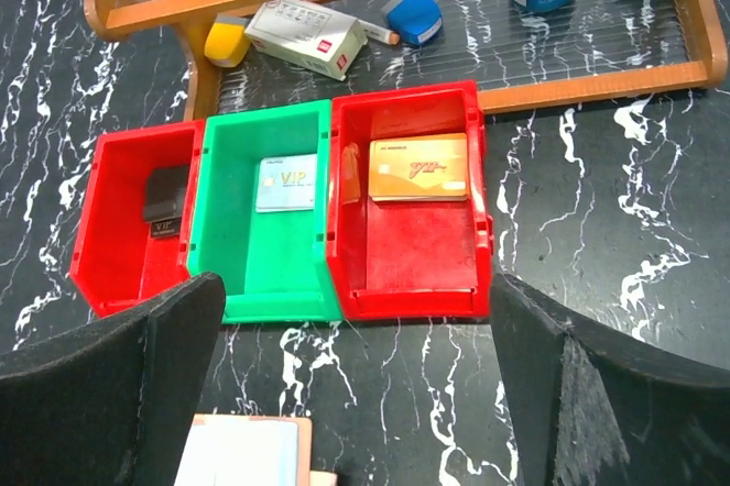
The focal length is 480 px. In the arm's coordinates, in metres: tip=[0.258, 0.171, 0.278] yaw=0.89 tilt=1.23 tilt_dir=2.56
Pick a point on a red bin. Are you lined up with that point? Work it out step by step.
Red bin: at (406, 249)
Spot straight below the gripper: (458, 353)
Error right in the image ≈ -0.039 m
Error up in the image ≈ 0.091 m
Image right, in the arm's axes = (cos(yaw), sin(yaw)) = (cos(0.89), sin(0.89)) = (0.629, 0.777)
Image up, in the arm's axes = (-sin(yaw), cos(yaw)) = (-0.777, 0.629)
Move = error right · image right + error up · image up = -0.039 · (0.629, 0.777) + 0.091 · (-0.777, 0.629) = (-0.095, 0.027) m
Goal = tip + move = (0.258, 0.171) + (-0.095, 0.027) = (0.163, 0.198) m
Distance to move = √((-0.095)² + 0.027²) = 0.099 m
Lined up (within 0.02 m)? 0.099 ≥ 0.02, so no
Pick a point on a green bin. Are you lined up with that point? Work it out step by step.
Green bin: at (261, 249)
Spot straight below the gripper: (458, 353)
Error right in the image ≈ -0.182 m
Error up in the image ≈ 0.104 m
Image right, in the arm's axes = (cos(yaw), sin(yaw)) = (cos(0.89), sin(0.89)) = (0.629, 0.777)
Image up, in the arm's axes = (-sin(yaw), cos(yaw)) = (-0.777, 0.629)
Move = error right · image right + error up · image up = -0.182 · (0.629, 0.777) + 0.104 · (-0.777, 0.629) = (-0.195, -0.076) m
Goal = tip + move = (0.258, 0.171) + (-0.195, -0.076) = (0.063, 0.095) m
Distance to move = √((-0.195)² + (-0.076)²) = 0.209 m
Lined up (within 0.02 m)? 0.209 ≥ 0.02, so no
